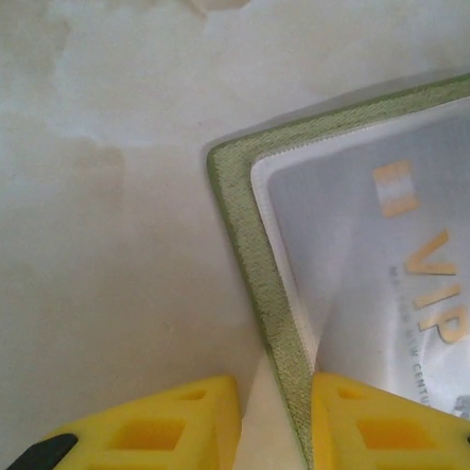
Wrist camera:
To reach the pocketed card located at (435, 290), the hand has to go right.
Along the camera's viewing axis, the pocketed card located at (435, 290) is 0.103 m out.
